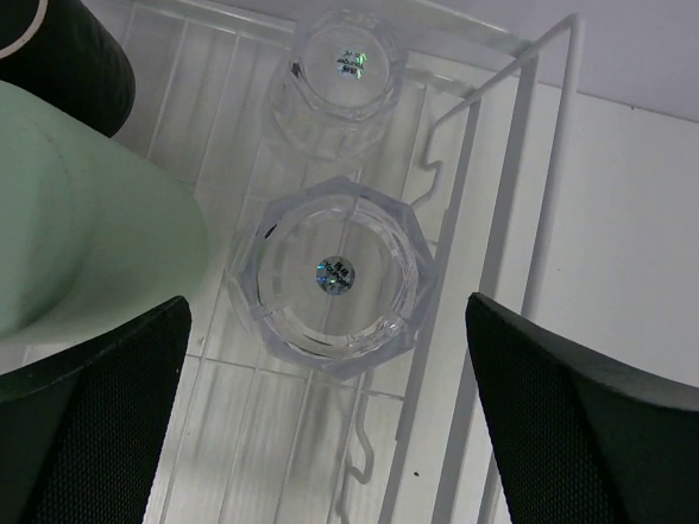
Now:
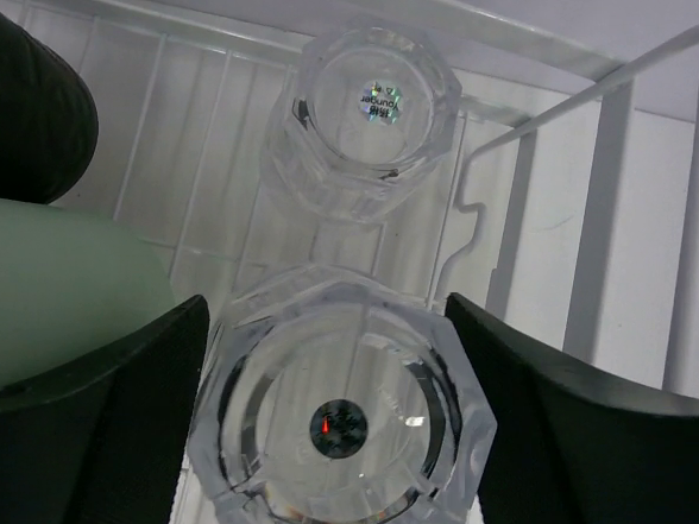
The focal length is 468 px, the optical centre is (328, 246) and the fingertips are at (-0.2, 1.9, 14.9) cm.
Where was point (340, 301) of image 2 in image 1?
[335, 193]
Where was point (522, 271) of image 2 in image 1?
[464, 211]
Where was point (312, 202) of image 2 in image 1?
[302, 142]
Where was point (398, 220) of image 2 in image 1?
[374, 175]
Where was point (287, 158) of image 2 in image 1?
[284, 107]
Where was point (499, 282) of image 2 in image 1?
[449, 219]
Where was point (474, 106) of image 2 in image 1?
[432, 79]
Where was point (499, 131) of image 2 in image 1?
[454, 102]
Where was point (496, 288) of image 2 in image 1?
[447, 223]
